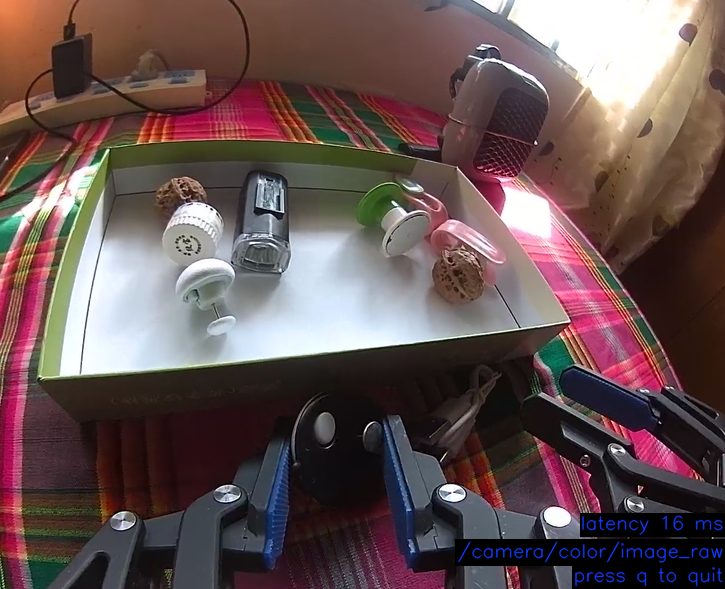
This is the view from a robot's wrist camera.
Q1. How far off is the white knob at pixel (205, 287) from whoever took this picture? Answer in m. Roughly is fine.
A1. 0.13m

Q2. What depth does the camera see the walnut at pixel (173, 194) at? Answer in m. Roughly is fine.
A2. 0.16m

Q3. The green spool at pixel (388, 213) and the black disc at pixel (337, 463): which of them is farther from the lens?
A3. the green spool

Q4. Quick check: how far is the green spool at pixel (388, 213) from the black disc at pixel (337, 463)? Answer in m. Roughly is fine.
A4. 0.14m

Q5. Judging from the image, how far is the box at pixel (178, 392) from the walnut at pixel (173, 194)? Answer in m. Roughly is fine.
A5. 0.11m

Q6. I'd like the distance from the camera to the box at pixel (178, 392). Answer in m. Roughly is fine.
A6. 0.10m

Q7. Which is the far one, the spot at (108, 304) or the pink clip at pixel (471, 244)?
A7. the pink clip at pixel (471, 244)

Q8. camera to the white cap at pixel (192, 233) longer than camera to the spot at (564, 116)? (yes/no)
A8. no

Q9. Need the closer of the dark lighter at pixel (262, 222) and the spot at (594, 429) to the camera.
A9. the spot at (594, 429)

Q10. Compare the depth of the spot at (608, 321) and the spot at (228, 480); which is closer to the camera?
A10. the spot at (228, 480)

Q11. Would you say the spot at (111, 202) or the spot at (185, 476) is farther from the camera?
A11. the spot at (111, 202)

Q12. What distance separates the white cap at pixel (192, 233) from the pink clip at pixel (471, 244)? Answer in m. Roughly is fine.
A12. 0.16m

